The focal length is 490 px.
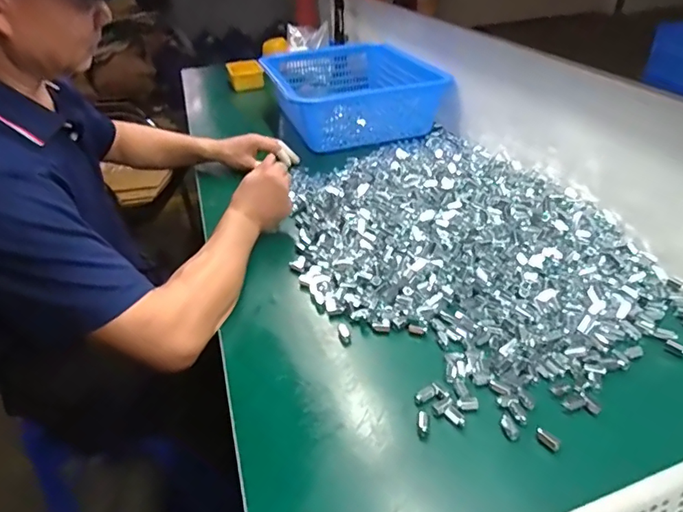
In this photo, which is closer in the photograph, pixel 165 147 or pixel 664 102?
pixel 664 102

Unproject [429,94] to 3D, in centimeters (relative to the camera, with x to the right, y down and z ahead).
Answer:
(18.8, -34.4, 103.6)

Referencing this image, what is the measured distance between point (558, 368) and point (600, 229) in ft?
0.86

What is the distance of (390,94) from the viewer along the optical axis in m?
1.02

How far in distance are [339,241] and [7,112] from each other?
1.511 ft

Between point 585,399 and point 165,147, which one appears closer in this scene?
point 585,399

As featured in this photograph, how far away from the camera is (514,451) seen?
0.46m

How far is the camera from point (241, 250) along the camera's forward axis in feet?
2.25

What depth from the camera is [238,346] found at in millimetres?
599

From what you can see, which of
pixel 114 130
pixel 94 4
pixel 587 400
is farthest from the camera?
pixel 114 130

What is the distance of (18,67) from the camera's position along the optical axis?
563 millimetres

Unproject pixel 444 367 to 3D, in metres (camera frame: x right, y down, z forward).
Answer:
(0.113, 0.123, 0.538)

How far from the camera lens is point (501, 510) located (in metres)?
0.41

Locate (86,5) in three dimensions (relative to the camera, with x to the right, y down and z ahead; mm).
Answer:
(-287, -281, 547)

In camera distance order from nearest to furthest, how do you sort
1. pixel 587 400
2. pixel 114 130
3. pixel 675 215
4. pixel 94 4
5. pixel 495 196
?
1. pixel 587 400
2. pixel 94 4
3. pixel 675 215
4. pixel 495 196
5. pixel 114 130

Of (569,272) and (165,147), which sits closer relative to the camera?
(569,272)

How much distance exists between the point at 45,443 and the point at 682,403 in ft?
3.17

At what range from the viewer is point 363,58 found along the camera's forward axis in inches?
53.19

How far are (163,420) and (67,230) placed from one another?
1.570 ft

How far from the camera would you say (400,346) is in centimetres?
57.2

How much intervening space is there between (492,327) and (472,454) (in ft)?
0.54

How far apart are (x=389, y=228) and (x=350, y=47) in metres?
0.83

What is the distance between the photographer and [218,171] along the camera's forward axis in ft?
4.06
